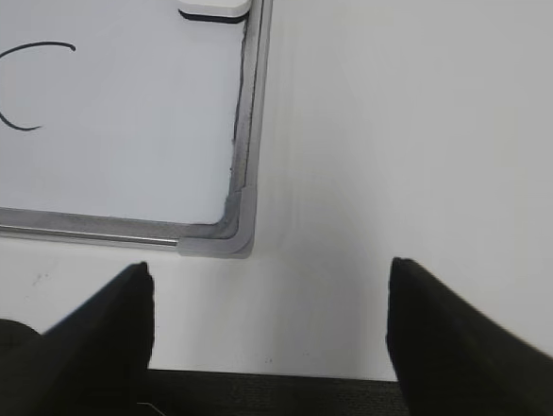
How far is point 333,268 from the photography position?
0.313 meters

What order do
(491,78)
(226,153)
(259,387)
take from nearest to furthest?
(259,387)
(226,153)
(491,78)

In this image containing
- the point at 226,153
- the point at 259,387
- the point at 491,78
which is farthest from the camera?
the point at 491,78

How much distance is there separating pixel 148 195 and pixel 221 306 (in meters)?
0.090

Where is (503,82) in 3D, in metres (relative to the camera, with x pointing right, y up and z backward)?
(0.177, 0.098, -0.363)

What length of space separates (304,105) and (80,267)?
7.65 inches

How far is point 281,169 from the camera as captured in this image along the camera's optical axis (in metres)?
0.333

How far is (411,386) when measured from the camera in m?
0.107

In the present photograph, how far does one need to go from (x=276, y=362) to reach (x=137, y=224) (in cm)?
12.7

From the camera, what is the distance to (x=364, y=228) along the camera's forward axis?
322mm

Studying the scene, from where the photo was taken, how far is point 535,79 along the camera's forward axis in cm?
36.5

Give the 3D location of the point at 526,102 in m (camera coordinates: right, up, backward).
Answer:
(0.192, 0.081, -0.359)

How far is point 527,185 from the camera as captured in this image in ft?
1.107

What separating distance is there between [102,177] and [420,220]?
8.75 inches

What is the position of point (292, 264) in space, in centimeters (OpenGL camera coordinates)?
(1.0, -3.8, -31.2)

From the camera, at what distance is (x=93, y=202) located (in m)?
0.312

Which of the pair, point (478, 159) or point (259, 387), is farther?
point (478, 159)

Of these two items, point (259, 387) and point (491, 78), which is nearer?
point (259, 387)

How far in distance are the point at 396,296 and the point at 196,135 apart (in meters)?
0.243

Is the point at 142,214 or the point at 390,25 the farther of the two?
the point at 390,25

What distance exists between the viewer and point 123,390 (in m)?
0.098

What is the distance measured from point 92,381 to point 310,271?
236mm

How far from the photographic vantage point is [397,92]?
1.170 feet
